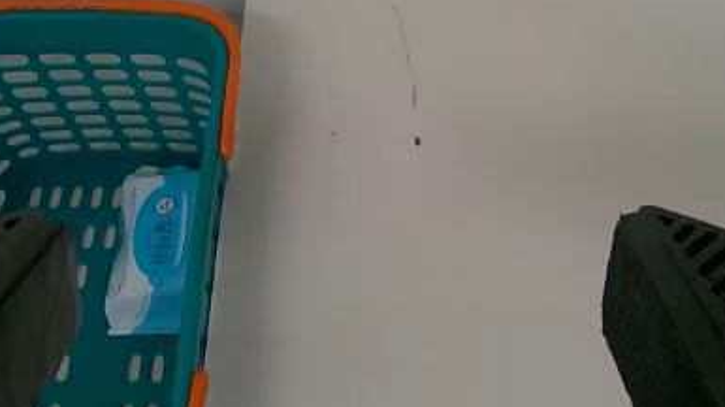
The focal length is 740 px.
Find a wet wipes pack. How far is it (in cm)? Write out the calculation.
Pixel: (147, 283)
Edge pixels: (140, 334), (160, 169)
Span in pixels = sqrt((160 - 140)^2 + (334 - 169)^2) = 166 px
Real span ≈ 12.9 cm
Distance = focal length * real span / span in pixels = 740 * 12.9 / 166 = 57.5 cm
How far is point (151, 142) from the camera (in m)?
0.619
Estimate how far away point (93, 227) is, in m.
0.620
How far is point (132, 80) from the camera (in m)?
0.552
